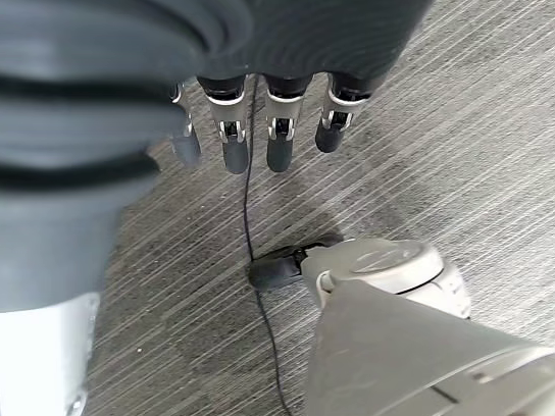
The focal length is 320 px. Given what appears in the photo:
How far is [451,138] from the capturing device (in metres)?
0.556

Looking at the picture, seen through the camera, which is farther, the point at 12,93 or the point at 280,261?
the point at 280,261

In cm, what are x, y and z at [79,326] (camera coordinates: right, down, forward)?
(-4.0, 2.4, 6.2)

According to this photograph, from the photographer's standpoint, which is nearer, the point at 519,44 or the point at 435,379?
the point at 435,379

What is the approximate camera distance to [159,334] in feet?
1.952

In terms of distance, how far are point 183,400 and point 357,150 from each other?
563 millimetres

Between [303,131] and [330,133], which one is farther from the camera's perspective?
[303,131]

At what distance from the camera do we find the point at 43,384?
0.057m

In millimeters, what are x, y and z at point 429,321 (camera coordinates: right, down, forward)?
(81, 61, 180)

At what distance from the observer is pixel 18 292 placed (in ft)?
0.162

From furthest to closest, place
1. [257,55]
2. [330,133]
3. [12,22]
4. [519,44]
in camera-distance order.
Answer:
[519,44]
[330,133]
[257,55]
[12,22]

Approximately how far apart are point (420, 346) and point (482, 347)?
2.5cm

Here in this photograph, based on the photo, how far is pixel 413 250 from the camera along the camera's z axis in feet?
0.989

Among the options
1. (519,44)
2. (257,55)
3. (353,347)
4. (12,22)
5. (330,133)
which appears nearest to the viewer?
(12,22)

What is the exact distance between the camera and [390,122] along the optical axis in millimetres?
561

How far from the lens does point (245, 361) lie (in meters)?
0.590

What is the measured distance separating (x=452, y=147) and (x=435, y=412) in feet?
1.727

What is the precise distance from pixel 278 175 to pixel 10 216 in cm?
53.7

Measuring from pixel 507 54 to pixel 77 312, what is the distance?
0.686 meters

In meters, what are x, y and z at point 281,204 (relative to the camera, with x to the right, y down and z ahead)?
(0.005, -0.005, 0.577)

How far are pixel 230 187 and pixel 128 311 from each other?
0.311 meters

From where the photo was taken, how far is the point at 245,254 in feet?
1.913

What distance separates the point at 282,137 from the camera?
9.66 inches
